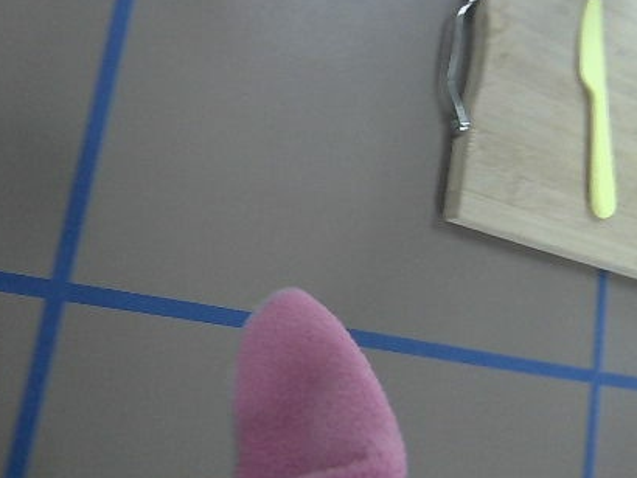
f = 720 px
The camera depth at the spot at <36, 6> is 15 inches.
A straight line from the spot at <424, 13> to the spot at <36, 6> would be 10 inches long.
The spot at <45, 311> lies at a distance from the spot at <626, 280> of about 18 inches.
The camera's distance to the spot at <424, 59> comes out to 20 inches.
The spot at <485, 55> lies at roughly 20 inches from the camera.
The spot at <626, 280> and the spot at <424, 13> differ in depth, and the closer of them is the spot at <424, 13>.
The camera's distance to the spot at <28, 62> comes out to 15 inches.
As the crow flies, the spot at <485, 55> to the spot at <28, 62> is 12 inches.
